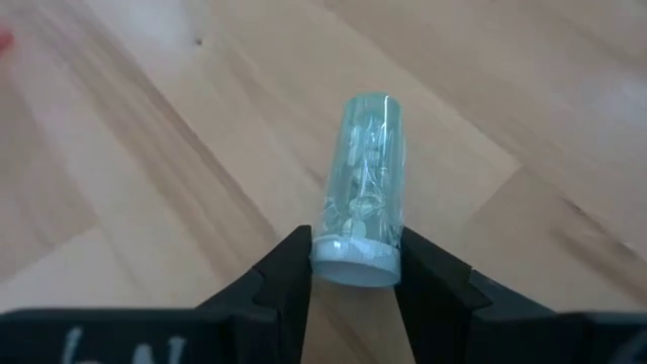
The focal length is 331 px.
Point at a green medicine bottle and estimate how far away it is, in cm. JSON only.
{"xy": [366, 172], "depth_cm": 10.2}
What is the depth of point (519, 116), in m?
0.144
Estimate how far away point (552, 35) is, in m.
0.167
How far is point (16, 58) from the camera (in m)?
0.155
